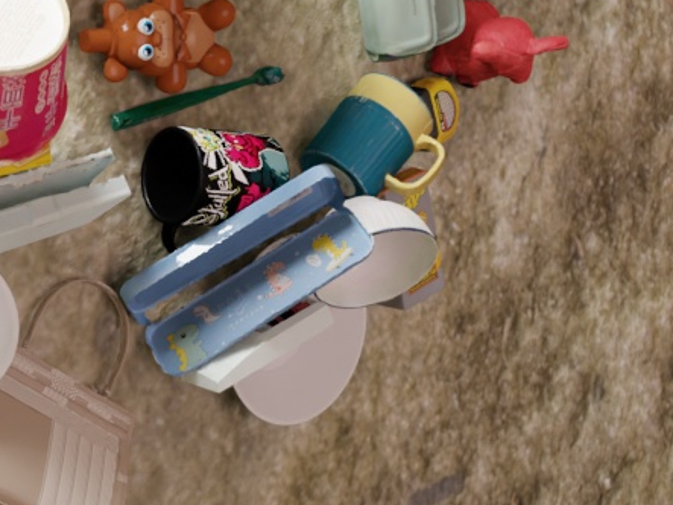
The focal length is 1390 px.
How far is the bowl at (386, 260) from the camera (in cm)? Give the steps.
Edges: (315, 295), (433, 231)
Actual span across the line of sight ≈ 12.0 cm
Span in pixels = √((433 − 315)² + (295 − 231)²) = 134 px
Distance from the camera = focal length × actual span ÷ span in pixels = 1390 × 12.0 ÷ 134 = 124.5 cm
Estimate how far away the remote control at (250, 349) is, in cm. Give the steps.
Edges: (195, 386), (332, 309)
Actual span across the line of sight ≈ 13.4 cm
Span in pixels = √((332 − 195)² + (386 − 309)²) = 157 px
Distance from the camera = focal length × actual span ÷ span in pixels = 1390 × 13.4 ÷ 157 = 118.6 cm
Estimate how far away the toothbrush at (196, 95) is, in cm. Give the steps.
Edges: (110, 124), (283, 71)
Actual span across the line of sight ≈ 15.7 cm
Span in pixels = √((283 − 110)² + (124 − 71)²) = 181 px
Distance from the camera = focal length × actual span ÷ span in pixels = 1390 × 15.7 ÷ 181 = 120.6 cm
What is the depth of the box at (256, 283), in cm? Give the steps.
Edges: (145, 343), (354, 216)
Actual span across the line of sight ≈ 20.3 cm
Span in pixels = √((354 − 145)² + (343 − 216)²) = 245 px
Distance from the camera = focal length × actual span ÷ span in pixels = 1390 × 20.3 ÷ 245 = 115.2 cm
